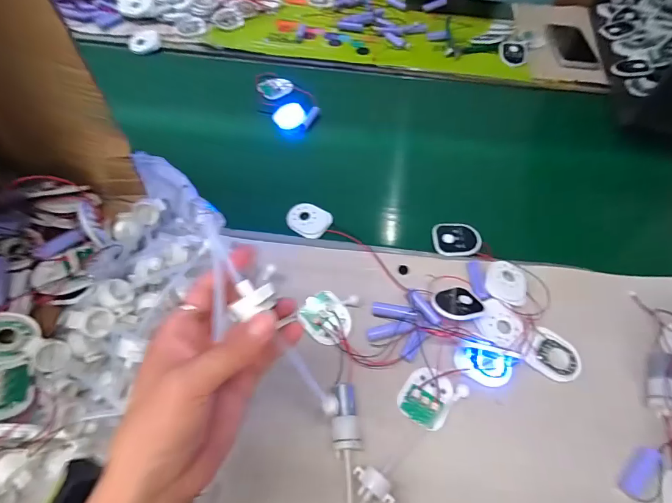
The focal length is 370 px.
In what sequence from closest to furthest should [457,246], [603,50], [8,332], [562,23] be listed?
[8,332] → [457,246] → [603,50] → [562,23]

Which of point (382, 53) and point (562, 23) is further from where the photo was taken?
point (562, 23)

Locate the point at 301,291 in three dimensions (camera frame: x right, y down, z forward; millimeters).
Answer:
(-41, 47, 433)

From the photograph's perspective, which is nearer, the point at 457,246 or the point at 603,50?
the point at 457,246

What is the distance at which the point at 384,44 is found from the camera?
74.3cm

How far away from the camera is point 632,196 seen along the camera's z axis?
2.245 ft

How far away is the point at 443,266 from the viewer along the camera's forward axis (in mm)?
458

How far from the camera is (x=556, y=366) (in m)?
0.391

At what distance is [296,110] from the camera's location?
2.033 ft

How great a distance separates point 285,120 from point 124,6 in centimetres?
50.0

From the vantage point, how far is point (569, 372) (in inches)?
15.29

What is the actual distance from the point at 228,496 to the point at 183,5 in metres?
0.895

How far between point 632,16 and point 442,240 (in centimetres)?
77.4

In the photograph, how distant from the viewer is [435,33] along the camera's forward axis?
2.526ft

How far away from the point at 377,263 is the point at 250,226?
29.6 centimetres

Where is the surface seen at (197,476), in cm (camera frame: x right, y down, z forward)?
(-8.4, 13.6, 22.1)

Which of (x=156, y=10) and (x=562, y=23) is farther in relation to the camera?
(x=562, y=23)

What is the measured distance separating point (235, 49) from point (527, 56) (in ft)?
1.944

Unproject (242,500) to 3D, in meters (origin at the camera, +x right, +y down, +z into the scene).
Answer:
(-0.084, 0.223, 0.328)

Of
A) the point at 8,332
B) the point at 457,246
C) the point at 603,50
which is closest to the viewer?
the point at 8,332

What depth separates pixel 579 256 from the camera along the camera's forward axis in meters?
0.762

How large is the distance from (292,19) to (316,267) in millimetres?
655

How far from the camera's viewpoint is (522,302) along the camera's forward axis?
0.426 meters
